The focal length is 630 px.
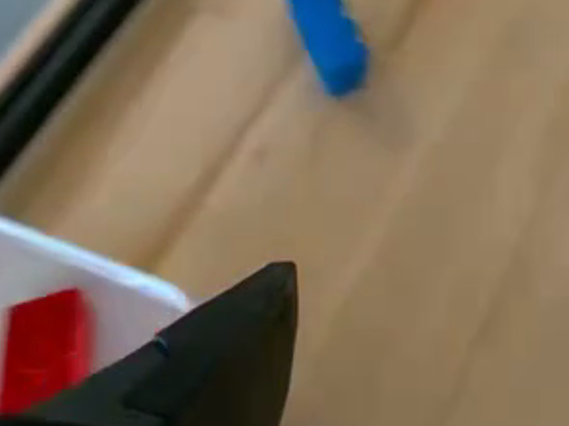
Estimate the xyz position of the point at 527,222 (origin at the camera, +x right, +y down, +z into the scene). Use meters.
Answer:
(0.126, 0.005, 0.309)

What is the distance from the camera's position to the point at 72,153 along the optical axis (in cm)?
34.7

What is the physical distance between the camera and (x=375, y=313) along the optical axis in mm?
310

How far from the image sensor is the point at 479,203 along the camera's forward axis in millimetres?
315

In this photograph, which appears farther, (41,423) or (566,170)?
(566,170)

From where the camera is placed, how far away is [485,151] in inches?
12.65

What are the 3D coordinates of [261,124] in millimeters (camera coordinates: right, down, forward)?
(-11, -48, 340)

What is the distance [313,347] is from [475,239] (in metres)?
0.10

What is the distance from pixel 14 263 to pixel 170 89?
0.12 metres

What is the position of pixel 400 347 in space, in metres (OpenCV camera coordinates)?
(0.057, 0.066, 0.305)

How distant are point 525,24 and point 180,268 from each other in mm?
232

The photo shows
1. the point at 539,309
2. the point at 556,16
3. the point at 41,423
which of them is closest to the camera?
the point at 41,423

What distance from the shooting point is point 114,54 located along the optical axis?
0.36 m

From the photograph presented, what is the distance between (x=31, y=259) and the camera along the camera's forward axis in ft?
1.04

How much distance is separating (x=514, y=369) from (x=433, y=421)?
0.05 m

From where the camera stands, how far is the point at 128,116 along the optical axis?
1.144 feet

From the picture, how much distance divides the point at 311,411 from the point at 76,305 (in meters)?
0.12

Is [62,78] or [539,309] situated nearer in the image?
[539,309]

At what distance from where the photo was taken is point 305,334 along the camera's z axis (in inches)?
12.26

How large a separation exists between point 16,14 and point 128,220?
4.159 feet

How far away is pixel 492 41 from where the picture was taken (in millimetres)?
336

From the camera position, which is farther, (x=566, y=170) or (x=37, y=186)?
(x=37, y=186)

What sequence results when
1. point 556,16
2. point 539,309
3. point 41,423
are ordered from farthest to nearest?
point 556,16, point 539,309, point 41,423
